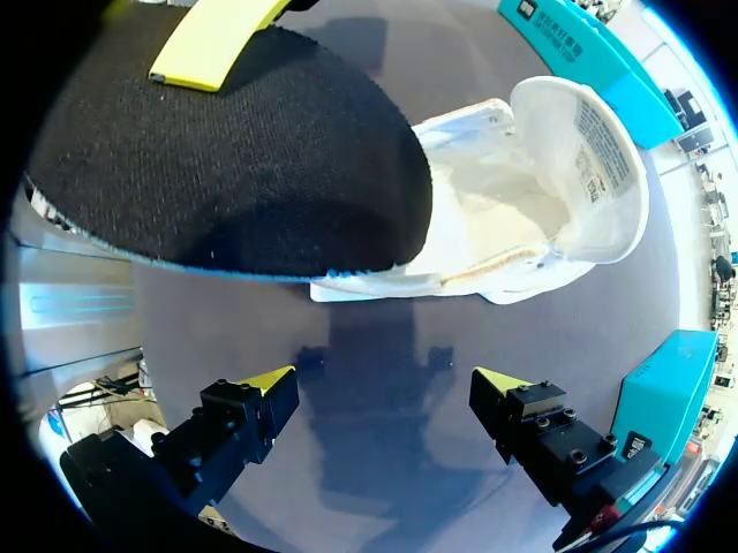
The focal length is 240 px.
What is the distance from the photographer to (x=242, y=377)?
0.19 meters

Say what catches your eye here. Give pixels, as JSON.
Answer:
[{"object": "insole", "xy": [232, 161]}, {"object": "shoe", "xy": [519, 220]}]

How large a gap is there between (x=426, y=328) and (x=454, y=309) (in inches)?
1.15

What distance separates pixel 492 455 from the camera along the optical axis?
195mm

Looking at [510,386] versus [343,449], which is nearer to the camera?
[510,386]

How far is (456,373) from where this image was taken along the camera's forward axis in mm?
196

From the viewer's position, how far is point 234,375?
18.7cm

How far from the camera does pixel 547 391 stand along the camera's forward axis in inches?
2.58

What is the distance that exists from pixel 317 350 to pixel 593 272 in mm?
306

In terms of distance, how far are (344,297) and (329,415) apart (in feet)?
0.36

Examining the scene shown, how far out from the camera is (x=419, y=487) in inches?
7.51

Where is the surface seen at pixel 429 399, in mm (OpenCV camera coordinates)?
(39, 102, 194)

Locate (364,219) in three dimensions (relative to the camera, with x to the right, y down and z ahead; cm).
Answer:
(-0.6, -1.9, 7.0)

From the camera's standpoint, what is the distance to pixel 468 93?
204 millimetres

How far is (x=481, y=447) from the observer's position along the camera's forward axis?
0.20 metres

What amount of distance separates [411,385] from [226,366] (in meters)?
0.17

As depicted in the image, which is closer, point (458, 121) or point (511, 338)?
point (458, 121)

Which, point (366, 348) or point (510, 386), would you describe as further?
point (366, 348)
